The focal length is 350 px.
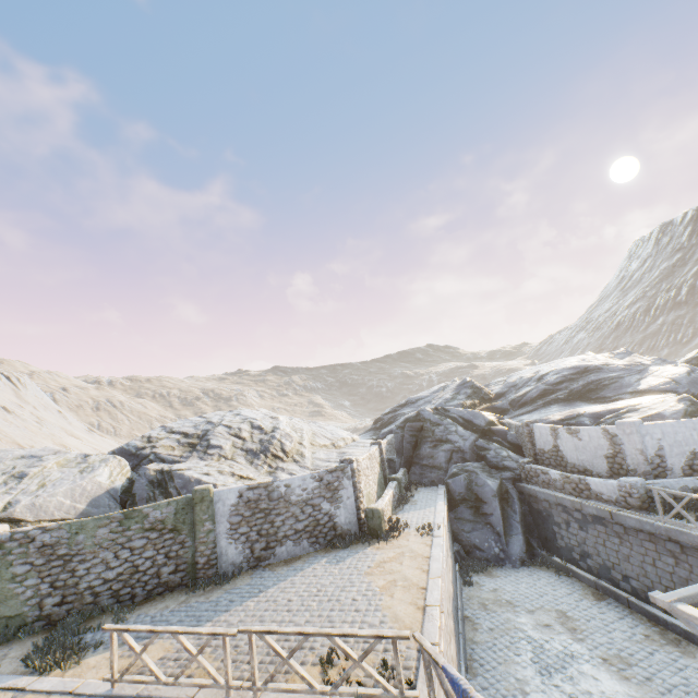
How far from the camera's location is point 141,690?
7.41 metres

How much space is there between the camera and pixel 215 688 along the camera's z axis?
7152 millimetres

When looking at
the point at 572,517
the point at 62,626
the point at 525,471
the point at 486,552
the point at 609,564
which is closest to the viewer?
the point at 62,626

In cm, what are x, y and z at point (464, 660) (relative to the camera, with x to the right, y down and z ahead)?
(367, 993, 1112)

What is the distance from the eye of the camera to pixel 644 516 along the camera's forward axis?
40.8ft

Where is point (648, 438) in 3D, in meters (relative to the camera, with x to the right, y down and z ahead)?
(11.79, 3.54, 13.75)

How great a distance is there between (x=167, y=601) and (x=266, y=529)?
367cm

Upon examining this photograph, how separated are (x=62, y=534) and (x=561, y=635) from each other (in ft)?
56.0

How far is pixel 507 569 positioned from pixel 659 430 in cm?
921

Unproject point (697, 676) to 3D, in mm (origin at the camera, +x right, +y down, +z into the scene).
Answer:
(9594, 9024, 9609)

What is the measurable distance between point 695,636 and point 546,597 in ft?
14.9

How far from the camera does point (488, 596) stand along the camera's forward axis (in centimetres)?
1485

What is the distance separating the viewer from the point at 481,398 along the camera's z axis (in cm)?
3088

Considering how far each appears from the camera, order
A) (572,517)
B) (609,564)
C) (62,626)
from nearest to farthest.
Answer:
1. (62,626)
2. (609,564)
3. (572,517)

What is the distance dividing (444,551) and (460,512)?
7613 mm

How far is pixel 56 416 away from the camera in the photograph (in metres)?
63.2

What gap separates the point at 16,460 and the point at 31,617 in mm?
8530

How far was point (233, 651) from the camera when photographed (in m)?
8.34

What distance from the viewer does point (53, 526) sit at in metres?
11.5

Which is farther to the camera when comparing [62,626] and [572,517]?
[572,517]

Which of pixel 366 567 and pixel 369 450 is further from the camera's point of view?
pixel 369 450

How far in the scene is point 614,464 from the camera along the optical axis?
14.6 m
